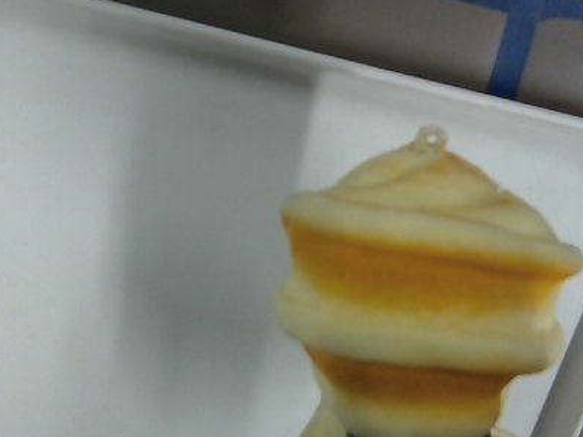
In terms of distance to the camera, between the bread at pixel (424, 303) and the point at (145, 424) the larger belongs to the point at (145, 424).
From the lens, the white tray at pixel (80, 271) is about 9.5 inches away.
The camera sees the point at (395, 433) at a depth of 4.9 inches.
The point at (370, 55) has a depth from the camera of 8.2 inches.
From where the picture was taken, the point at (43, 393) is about 10.3 inches away.
